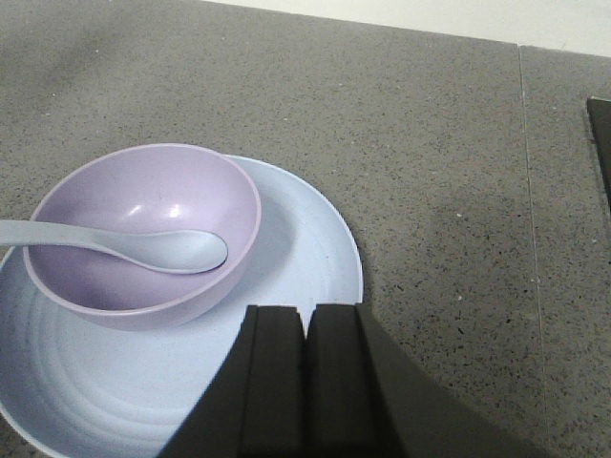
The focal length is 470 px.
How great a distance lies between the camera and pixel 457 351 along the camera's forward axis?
29.6cm

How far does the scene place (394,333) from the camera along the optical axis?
30.2cm

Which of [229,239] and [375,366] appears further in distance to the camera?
[229,239]

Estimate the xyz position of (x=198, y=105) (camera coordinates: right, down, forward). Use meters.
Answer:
(-0.103, -0.105, 0.461)

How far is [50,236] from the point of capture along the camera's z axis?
0.863 ft

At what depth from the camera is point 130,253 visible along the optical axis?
0.298 metres

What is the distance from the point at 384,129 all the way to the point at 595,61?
0.926 ft

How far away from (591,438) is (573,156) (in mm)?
251

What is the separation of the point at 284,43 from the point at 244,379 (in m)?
0.515

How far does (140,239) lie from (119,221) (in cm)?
2.7

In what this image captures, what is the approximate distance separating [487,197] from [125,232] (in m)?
0.280

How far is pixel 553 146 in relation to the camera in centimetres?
43.3

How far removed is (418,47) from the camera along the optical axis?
1.792ft

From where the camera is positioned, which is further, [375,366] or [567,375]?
[567,375]

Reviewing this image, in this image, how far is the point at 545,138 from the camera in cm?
44.0

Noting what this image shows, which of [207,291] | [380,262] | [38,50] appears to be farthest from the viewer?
[38,50]

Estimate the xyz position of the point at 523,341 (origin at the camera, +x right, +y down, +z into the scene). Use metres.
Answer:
(0.139, 0.081, 0.303)

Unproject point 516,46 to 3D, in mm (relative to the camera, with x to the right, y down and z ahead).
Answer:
(244, -193, 552)

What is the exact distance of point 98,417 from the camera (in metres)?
0.255

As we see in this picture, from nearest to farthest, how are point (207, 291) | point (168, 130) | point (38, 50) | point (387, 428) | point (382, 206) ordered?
point (387, 428)
point (207, 291)
point (382, 206)
point (168, 130)
point (38, 50)

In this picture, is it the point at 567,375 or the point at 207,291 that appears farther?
the point at 567,375

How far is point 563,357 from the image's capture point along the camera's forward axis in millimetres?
296

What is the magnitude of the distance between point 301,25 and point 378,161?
25.4 cm
